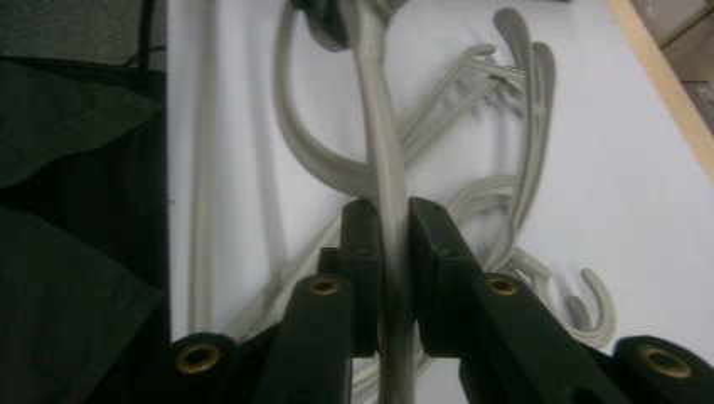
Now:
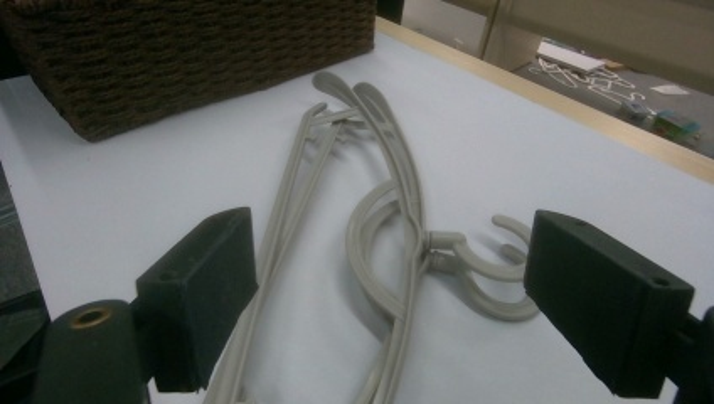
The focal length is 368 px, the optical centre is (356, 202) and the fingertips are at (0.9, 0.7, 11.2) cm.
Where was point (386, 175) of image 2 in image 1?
[511, 164]
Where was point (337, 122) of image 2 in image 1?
[495, 77]
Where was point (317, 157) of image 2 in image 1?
[457, 106]
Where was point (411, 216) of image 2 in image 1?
[514, 223]
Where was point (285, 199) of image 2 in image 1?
[408, 135]
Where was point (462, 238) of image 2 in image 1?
[547, 275]
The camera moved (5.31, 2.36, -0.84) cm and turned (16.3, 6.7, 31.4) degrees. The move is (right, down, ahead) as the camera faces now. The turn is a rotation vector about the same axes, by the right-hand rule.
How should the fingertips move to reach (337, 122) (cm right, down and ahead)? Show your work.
In image 1: (495, 77)
Lens distortion: small
Without the rotation = (495, 77) rotated by (-16.3, -6.7, -31.4) degrees = (392, 146)
Parallax in x = 392 - 337 = 55 px
Pixels from centre = 392 - 356 = 36 px
Depth = (focal length * move right - pixels from centre * move ahead) / parallax = (368 * 5.31 - 36 * (-0.84)) / 55 = (1954.08 - (-30.24)) / 55 = 1984.32 / 55 = 36.1 cm
Right of the camera = (x - centre x) * depth / focal length = (337 - 356) * 36.1 / 368 = -1.9 cm
Down from the camera = (y - centre y) * depth / focal length = (122 - 202) * 36.1 / 368 = -7.8 cm
From the fingertips = (right, down, depth) - fingertips = (-1.9, -7.8, 36.1) - (0.9, 0.7, 11.2) = (-2.8, -8.5, 24.9) cm
Is that point where the fingertips would close? no
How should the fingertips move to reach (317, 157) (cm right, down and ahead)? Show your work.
In image 1: (457, 106)
Lens distortion: small
Without the rotation = (457, 106) rotated by (-16.3, -6.7, -31.4) degrees = (377, 184)
Parallax in x = 377 - 317 = 60 px
Pixels from centre = 377 - 356 = 21 px
Depth = (focal length * move right - pixels from centre * move ahead) / parallax = (368 * 5.31 - 21 * (-0.84)) / 60 = (1954.08 - (-17.64)) / 60 = 1971.72 / 60 = 32.9 cm
Right of the camera = (x - centre x) * depth / focal length = (317 - 356) * 32.9 / 368 = -3.5 cm
Down from the camera = (y - centre y) * depth / focal length = (157 - 202) * 32.9 / 368 = -4.0 cm
From the fingertips = (right, down, depth) - fingertips = (-3.5, -4.0, 32.9) - (0.9, 0.7, 11.2) = (-4.4, -4.7, 21.7) cm
Is that point where the fingertips would close? no
